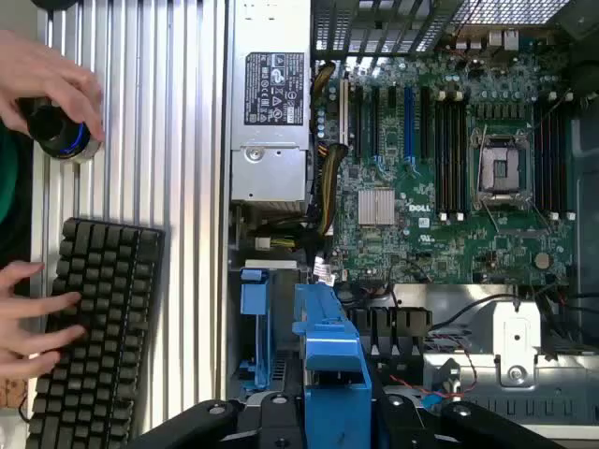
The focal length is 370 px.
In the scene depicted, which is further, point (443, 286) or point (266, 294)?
point (443, 286)

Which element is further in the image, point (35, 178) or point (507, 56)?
point (35, 178)

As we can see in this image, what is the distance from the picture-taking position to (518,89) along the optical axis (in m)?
0.46

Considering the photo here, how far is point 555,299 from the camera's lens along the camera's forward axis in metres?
0.44

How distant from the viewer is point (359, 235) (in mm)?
451

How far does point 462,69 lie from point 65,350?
1.948ft

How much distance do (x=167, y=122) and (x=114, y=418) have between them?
37.4cm

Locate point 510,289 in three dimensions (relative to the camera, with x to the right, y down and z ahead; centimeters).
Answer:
(26.2, 7.5, 45.3)

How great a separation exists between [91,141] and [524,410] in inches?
22.73

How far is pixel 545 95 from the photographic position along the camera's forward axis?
0.45 m

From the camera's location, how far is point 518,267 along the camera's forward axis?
0.45 metres

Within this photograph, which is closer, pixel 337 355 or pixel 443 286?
pixel 337 355

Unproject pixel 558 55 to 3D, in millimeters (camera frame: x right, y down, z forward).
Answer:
(326, -218, 458)

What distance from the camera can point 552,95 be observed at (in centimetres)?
43.7

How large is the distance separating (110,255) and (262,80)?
0.922 feet

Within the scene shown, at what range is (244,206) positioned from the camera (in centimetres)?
34.1

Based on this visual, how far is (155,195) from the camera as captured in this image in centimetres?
47.8

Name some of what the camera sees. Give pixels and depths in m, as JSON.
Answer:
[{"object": "blue carrier", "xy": [332, 373], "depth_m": 0.122}, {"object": "keyboard", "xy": [94, 326], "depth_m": 0.438}]
